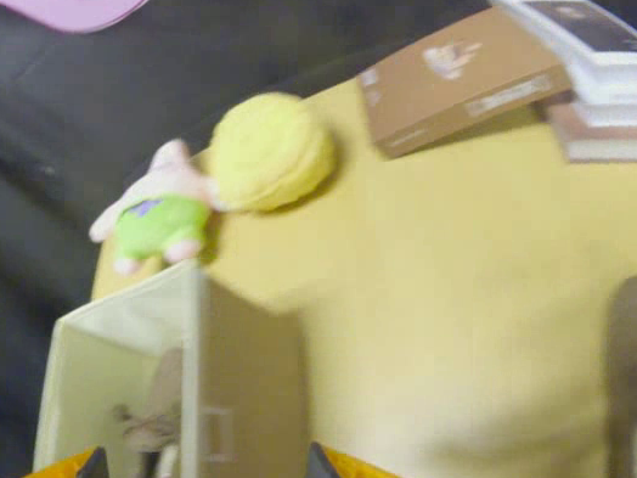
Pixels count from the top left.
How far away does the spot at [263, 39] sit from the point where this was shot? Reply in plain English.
Looks like 25.7 in.

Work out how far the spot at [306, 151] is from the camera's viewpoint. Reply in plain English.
It's 17.7 in away.

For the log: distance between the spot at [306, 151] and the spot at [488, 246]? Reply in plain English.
Somewhere around 8.9 in.

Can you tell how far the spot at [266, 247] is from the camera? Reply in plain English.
The spot at [266, 247] sits about 19.8 in away.

